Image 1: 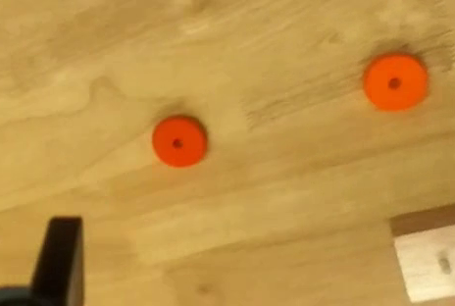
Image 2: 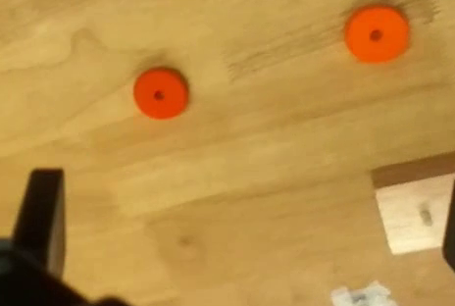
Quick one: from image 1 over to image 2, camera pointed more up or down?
down

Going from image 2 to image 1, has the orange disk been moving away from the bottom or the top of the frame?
the top

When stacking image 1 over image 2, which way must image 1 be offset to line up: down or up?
up

